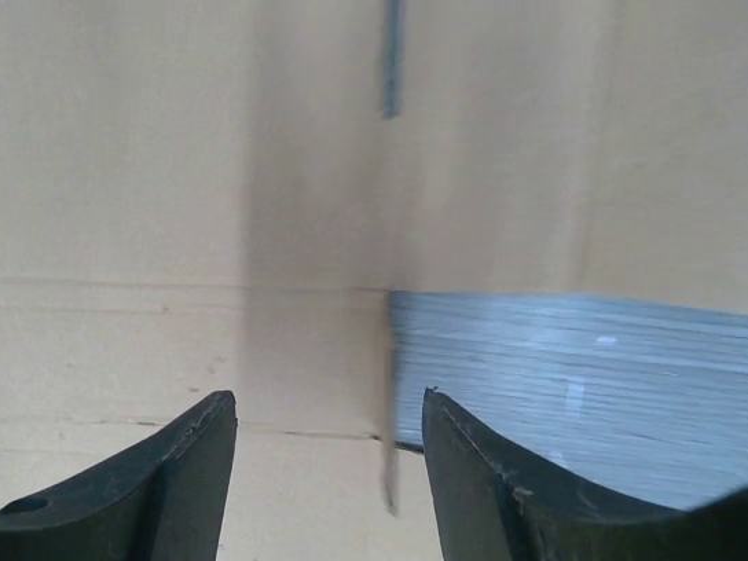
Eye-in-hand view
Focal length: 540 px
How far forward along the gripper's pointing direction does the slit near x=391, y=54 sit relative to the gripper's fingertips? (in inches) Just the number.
3.9
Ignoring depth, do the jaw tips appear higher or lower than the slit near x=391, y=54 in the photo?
lower
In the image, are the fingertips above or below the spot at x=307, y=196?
below
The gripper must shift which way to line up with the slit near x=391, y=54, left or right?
right
